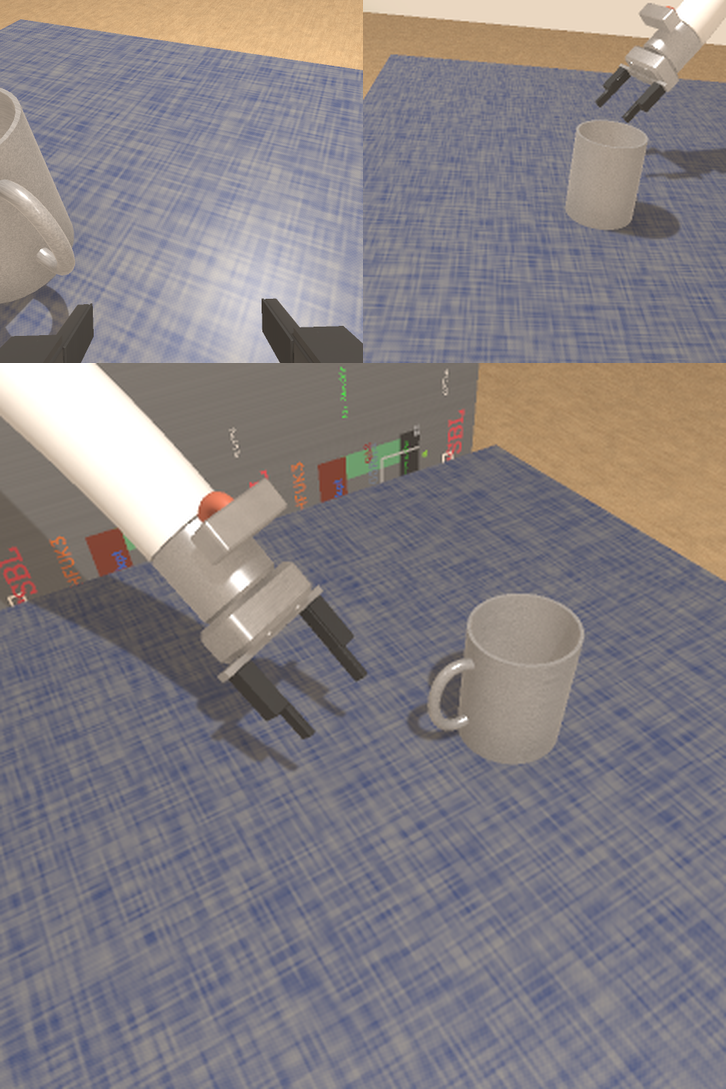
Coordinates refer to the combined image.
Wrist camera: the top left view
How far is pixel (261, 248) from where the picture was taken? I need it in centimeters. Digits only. 25.2
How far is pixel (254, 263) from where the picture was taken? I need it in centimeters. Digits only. 24.4
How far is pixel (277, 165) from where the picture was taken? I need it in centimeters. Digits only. 31.4
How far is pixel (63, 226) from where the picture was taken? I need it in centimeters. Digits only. 24.1
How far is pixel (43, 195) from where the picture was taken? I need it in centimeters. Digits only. 20.9
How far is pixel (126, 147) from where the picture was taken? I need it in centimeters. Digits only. 33.9
